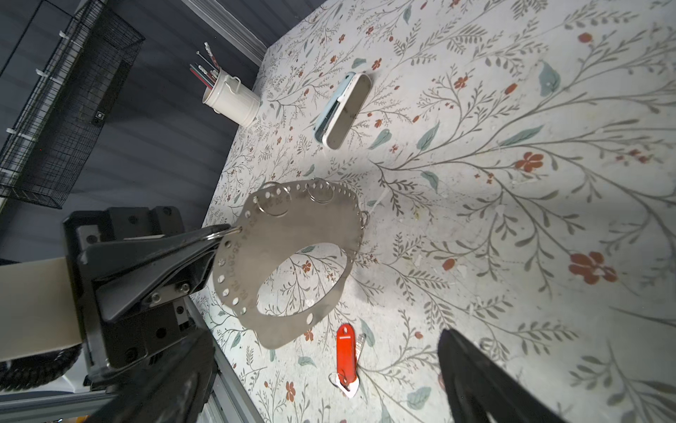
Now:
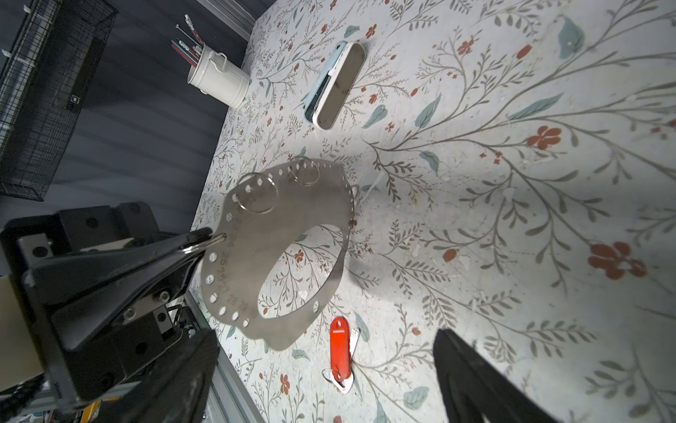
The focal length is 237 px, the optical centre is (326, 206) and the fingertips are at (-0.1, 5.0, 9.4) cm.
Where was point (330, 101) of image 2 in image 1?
[338, 124]
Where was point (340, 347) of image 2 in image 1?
[346, 352]
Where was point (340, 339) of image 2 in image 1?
[346, 344]
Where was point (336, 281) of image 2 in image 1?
[341, 286]
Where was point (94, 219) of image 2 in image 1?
[135, 217]
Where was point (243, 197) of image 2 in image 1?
[262, 201]
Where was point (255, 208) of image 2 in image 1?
[271, 211]
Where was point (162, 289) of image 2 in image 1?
[183, 281]
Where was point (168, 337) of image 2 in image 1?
[184, 329]
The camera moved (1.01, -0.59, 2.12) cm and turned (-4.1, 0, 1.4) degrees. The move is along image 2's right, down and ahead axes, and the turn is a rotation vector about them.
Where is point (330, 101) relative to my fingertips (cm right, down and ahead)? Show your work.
Same point in image 1: (338, 124)
Lens distortion: small
Corrected for the turn = (338, 124) rotated by (4.1, 0, -1.4) degrees = (336, 104)
Shift in x = 336 - 330 = 6 px, too small to triangulate
Depth ≈ 29.9 cm
Right of the camera ≈ 0.5 cm
Down from the camera ≈ -12.4 cm
From the fingertips = (right, down, depth) - fingertips = (0.5, -12.4, 29.9) - (-0.1, 5.0, 9.4) = (0.6, -17.4, 20.5) cm
Between the fingers? no
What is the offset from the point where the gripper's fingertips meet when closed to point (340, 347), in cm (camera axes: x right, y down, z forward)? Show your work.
Same point in image 1: (346, 352)
Lens distortion: small
Corrected for the turn = (346, 352) rotated by (4.1, 0, -1.4) degrees = (348, 329)
Shift in y = 329 - 347 = -18 px
Pixels from centre = 329 - 206 = 123 px
Depth = (focal length · move down - pixels from centre · move ahead) / shift = (237 · (-0.59) - 123 · 2.12) / (-18) = (-139.83 - 260.76) / (-18) = -400.59 / (-18) = 22.3 cm
Right of the camera ≈ 1.4 cm
Down from the camera ≈ 12.5 cm
From the fingertips = (right, down, depth) - fingertips = (1.4, 12.5, 22.3) - (-0.1, 5.0, 9.4) = (1.5, 7.5, 12.9) cm
Between the fingers? no
